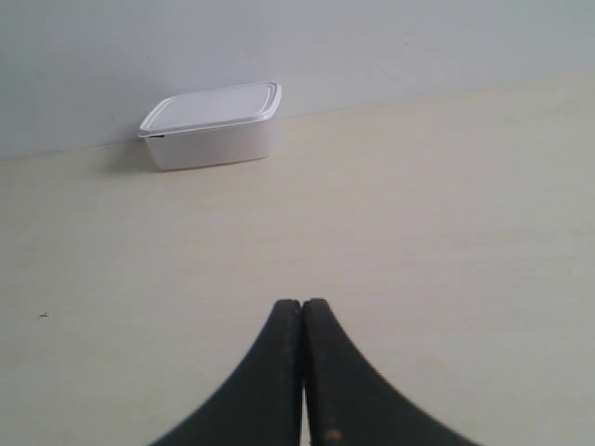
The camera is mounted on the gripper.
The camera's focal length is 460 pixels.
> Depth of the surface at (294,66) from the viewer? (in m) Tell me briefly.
Depth: 0.67 metres.
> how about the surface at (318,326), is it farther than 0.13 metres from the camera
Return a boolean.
false
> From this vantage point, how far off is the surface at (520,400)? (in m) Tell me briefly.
0.28 metres or so.
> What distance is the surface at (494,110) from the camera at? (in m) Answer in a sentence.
It's 0.60 metres away.
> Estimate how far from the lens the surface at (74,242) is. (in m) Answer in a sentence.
Its depth is about 0.52 metres.
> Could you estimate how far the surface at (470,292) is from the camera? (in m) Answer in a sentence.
The depth is 0.35 metres.
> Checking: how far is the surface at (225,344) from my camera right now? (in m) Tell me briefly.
Close to 0.35 metres.
